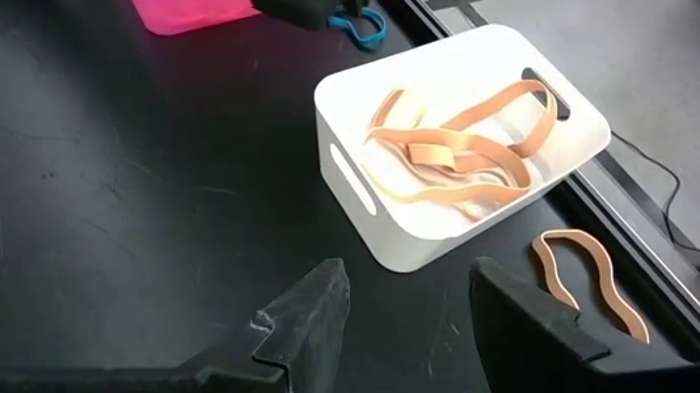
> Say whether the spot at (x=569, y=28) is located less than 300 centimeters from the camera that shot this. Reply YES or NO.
YES.
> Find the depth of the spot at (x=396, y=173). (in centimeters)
35.0 centimeters.
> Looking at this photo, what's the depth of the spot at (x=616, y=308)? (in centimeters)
31.8 centimeters.
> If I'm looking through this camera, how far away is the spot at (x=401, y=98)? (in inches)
13.6 inches.
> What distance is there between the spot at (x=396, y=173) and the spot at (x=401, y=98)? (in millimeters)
61 millimeters.
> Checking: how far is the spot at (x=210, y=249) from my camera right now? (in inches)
12.2 inches.
